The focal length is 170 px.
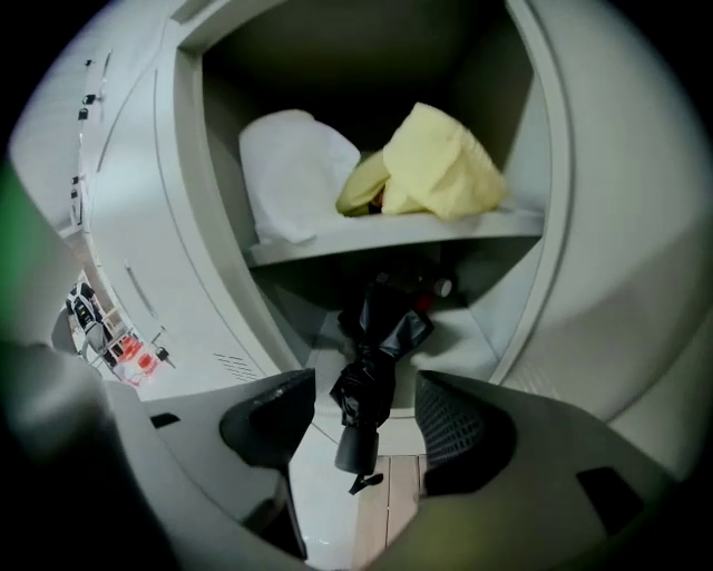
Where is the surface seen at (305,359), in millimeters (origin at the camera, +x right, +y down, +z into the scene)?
(-90, 126, 270)

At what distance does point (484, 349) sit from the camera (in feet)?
0.709

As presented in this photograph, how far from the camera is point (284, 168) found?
0.437ft

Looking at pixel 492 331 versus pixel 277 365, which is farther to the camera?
pixel 492 331

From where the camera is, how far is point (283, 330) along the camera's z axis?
223 mm

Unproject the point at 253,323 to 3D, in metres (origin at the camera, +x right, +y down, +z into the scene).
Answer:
(-0.096, 0.034, 0.139)

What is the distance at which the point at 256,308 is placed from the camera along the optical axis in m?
0.143

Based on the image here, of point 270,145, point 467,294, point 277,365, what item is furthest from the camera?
point 467,294

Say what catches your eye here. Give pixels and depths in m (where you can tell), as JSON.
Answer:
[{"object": "yellow cloth", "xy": [440, 172]}, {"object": "shelf", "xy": [446, 232], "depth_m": 0.131}, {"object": "black umbrella", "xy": [373, 367]}, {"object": "open locker", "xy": [538, 167]}]

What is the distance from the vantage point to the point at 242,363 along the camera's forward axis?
165 millimetres

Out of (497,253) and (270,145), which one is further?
(497,253)

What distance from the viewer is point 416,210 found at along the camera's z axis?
0.428 feet

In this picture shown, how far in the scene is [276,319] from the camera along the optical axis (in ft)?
0.698

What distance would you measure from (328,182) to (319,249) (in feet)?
0.235

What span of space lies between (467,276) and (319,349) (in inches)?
12.14

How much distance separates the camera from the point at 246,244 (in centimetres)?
15.7

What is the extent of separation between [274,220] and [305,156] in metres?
0.068

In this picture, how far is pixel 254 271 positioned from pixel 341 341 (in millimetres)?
192
